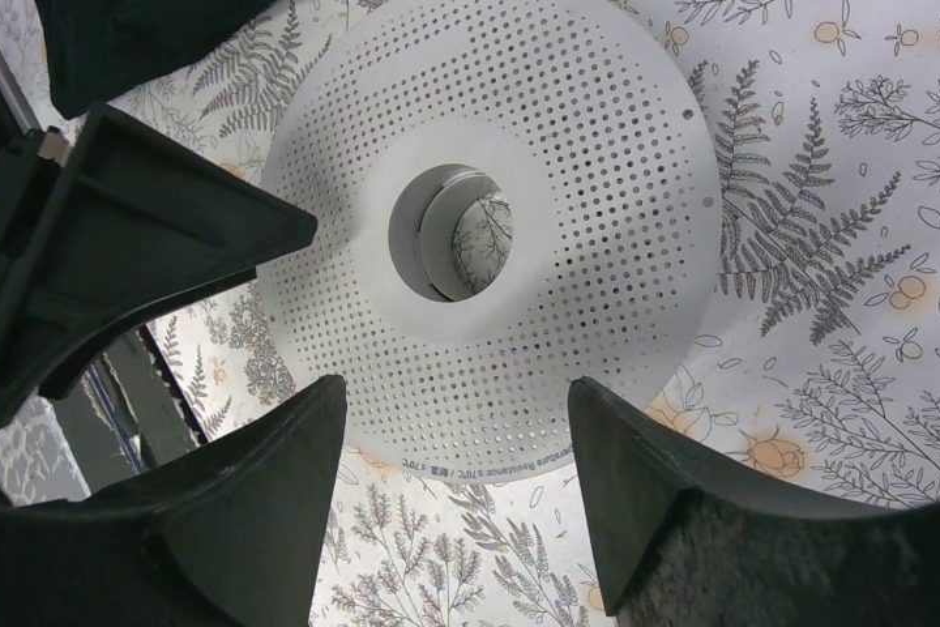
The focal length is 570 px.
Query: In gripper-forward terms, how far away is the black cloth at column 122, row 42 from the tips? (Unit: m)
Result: 0.293 m
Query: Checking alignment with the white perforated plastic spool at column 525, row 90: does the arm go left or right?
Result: right
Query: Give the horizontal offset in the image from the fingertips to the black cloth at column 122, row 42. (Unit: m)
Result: left 0.221 m
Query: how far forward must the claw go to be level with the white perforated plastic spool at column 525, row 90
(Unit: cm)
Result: 11.7 cm
